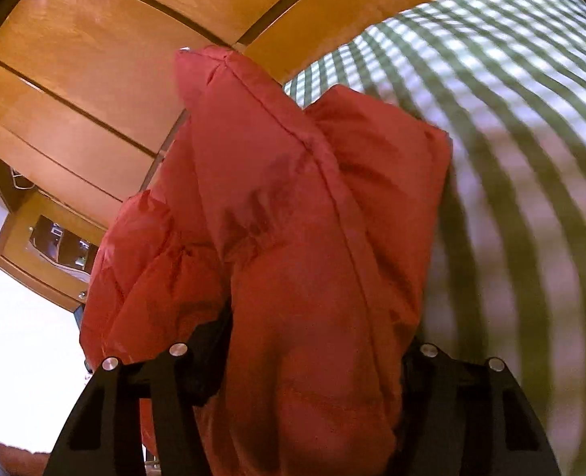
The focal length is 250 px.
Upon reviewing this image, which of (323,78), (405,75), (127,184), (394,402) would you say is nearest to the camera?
(394,402)

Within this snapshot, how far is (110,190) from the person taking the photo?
789mm

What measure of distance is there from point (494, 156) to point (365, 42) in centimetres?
29.1

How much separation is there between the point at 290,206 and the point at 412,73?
17.0cm

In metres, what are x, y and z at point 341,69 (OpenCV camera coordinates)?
(0.059, -0.213, 0.260)

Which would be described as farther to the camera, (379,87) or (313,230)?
(379,87)

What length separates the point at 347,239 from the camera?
0.279ft

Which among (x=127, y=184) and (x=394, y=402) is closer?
(x=394, y=402)

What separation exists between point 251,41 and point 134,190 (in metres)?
0.714

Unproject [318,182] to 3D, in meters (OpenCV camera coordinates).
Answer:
(0.009, -0.021, 0.093)

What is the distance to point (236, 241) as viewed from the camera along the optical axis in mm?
115

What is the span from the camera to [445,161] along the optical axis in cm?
10.6

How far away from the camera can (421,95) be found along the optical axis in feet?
0.455

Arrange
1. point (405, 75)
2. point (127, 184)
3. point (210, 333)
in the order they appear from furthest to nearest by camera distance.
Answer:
point (127, 184) > point (405, 75) > point (210, 333)

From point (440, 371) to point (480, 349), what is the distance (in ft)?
0.060

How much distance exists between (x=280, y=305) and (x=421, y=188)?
7.8cm

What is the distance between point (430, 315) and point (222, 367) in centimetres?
8.3

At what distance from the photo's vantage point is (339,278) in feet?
0.269

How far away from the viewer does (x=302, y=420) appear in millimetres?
65

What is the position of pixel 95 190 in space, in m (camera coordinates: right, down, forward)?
(-0.820, -0.200, 0.782)

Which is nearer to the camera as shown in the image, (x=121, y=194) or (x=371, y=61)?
(x=371, y=61)

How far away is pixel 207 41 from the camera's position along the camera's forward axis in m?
0.341

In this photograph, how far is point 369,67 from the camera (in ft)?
0.695
